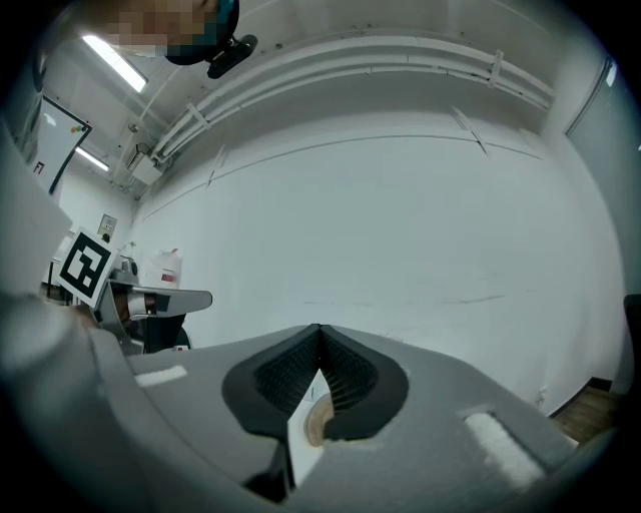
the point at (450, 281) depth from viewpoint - 547 mm
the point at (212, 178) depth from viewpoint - 1258 mm
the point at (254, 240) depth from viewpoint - 879 mm
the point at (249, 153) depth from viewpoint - 1231 mm
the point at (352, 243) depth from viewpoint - 717 mm
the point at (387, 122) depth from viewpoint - 904 mm
